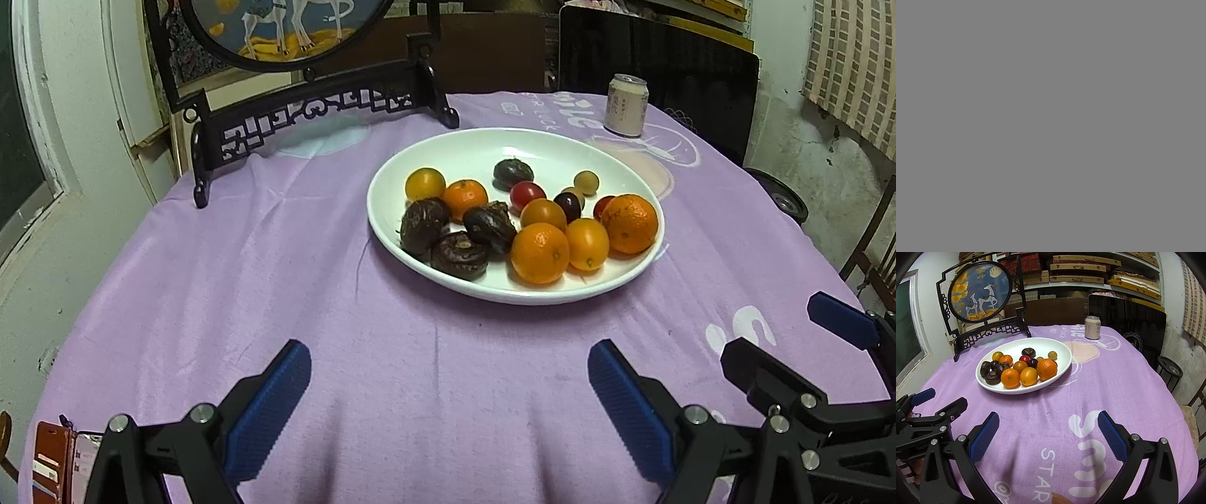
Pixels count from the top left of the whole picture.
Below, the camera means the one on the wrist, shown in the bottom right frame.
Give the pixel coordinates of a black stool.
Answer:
[1170,370]

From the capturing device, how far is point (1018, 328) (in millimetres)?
537

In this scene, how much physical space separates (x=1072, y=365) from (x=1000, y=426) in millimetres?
221

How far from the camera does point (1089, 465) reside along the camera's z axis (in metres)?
0.123

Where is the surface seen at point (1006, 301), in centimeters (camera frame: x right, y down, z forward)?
(-19.2, -34.0, 42.6)

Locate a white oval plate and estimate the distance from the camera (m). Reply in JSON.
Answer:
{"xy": [1032, 344], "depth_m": 0.390}

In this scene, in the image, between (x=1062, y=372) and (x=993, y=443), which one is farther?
(x=1062, y=372)

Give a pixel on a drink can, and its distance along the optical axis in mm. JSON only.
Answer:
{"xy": [1092, 328], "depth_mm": 412}

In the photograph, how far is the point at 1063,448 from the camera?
0.497 feet

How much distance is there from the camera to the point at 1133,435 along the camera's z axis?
0.063m

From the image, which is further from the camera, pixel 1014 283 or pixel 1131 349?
pixel 1014 283

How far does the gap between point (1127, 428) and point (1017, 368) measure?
0.249m

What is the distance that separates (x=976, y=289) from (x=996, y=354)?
0.355 m

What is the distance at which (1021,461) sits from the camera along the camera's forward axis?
5.45 inches

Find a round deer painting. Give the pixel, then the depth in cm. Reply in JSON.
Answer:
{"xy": [979, 292], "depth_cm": 34.8}

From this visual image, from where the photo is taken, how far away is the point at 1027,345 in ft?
1.284

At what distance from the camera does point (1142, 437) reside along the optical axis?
13.4 cm

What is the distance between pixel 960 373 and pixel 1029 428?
0.319m

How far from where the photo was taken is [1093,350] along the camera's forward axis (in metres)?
0.362

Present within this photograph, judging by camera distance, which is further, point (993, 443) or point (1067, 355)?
point (1067, 355)

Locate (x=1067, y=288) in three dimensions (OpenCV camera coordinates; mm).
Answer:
(175, -905, 940)

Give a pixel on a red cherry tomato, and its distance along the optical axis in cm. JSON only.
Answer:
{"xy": [1024, 358], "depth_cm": 29.6}
